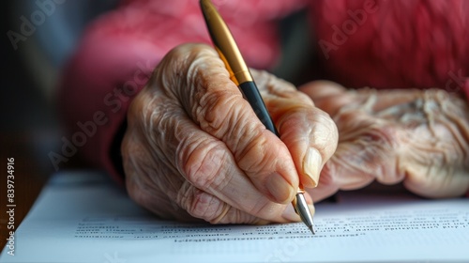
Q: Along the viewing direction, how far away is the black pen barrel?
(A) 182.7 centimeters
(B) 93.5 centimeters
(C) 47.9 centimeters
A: (C)
